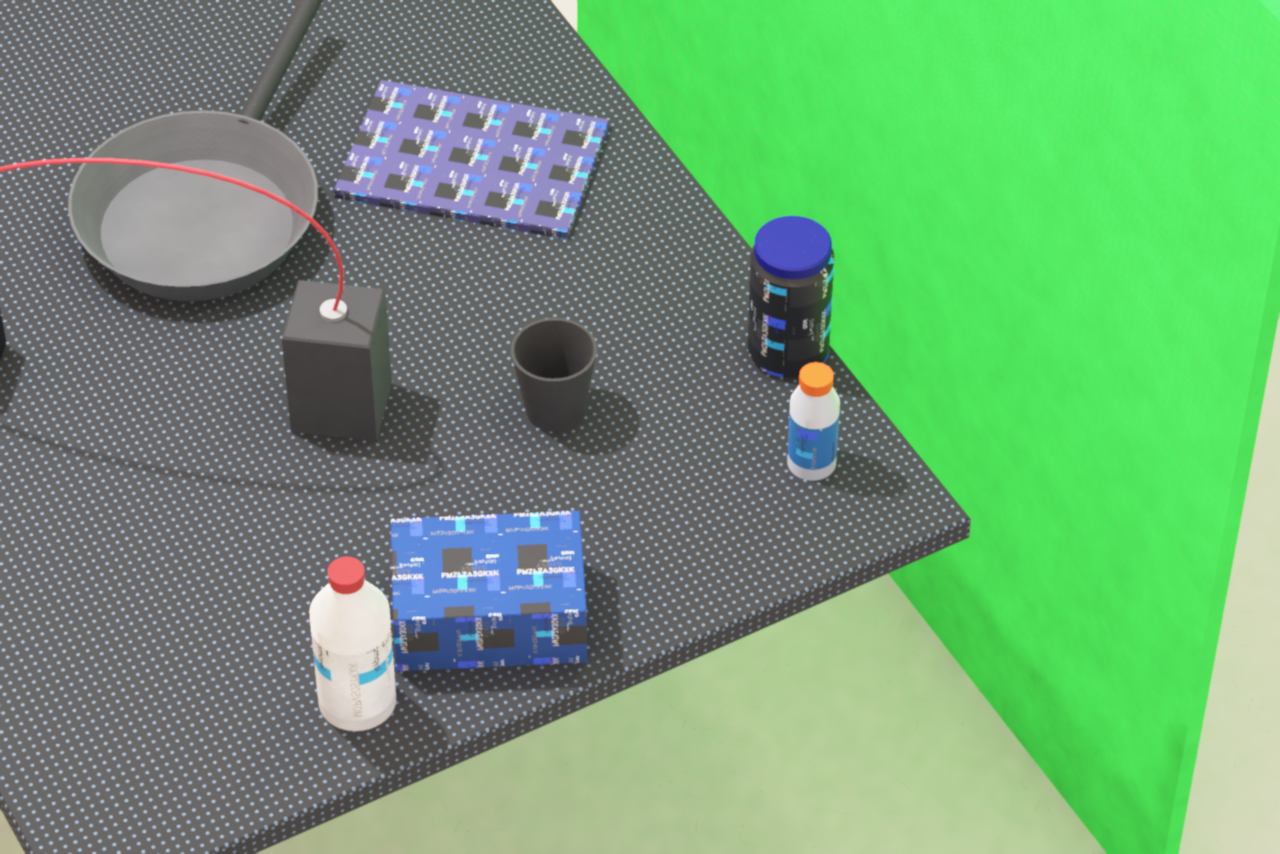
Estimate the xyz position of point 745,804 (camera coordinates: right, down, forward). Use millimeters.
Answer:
(118, 424, 4234)

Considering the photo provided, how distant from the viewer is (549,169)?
370.7cm

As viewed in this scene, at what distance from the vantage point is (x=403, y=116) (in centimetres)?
375.7

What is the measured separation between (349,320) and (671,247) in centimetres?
38.8

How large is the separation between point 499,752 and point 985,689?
561 millimetres

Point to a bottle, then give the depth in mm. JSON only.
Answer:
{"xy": [352, 649], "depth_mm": 3179}

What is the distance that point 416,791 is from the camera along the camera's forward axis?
4.246 meters

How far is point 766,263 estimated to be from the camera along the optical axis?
11.272 ft

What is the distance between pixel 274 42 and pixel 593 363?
618mm

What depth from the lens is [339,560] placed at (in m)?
3.161

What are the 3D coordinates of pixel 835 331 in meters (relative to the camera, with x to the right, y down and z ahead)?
(0.224, -0.109, 4.327)

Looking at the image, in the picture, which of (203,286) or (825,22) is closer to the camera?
(203,286)

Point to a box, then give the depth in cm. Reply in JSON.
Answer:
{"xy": [488, 591], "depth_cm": 327.4}

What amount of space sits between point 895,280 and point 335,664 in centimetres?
113.0

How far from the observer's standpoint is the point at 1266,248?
3372 millimetres

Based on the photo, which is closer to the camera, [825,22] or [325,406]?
[325,406]

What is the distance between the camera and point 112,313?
11.787 ft

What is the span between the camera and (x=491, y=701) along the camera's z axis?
3285 millimetres

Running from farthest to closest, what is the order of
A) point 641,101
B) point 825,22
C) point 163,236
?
1. point 641,101
2. point 825,22
3. point 163,236
